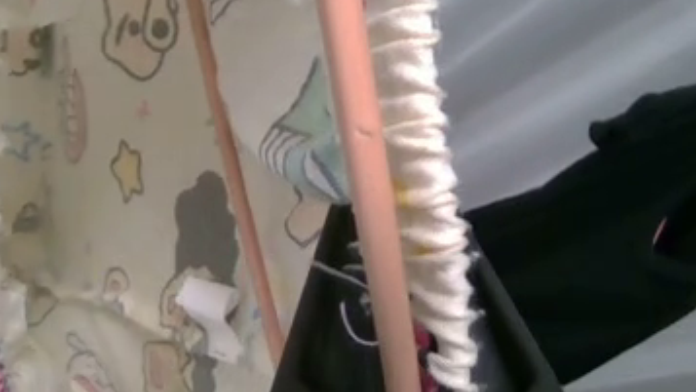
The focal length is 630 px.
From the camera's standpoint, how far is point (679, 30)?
1.209 metres

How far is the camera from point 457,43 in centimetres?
165.3

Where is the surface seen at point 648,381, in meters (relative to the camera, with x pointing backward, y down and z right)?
(-1.206, 0.357, 0.578)

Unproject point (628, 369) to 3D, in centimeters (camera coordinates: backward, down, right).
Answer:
(-122.6, 34.0, 54.9)

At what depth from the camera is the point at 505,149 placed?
1.520 m

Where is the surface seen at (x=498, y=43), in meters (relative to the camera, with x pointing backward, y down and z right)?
(-1.530, -0.365, 0.359)

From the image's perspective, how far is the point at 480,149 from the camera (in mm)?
1576

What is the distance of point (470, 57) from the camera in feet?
5.196

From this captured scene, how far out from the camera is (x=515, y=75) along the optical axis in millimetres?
1551

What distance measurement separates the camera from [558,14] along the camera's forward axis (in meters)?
1.420

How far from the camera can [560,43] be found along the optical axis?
57.09 inches

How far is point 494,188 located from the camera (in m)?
1.549
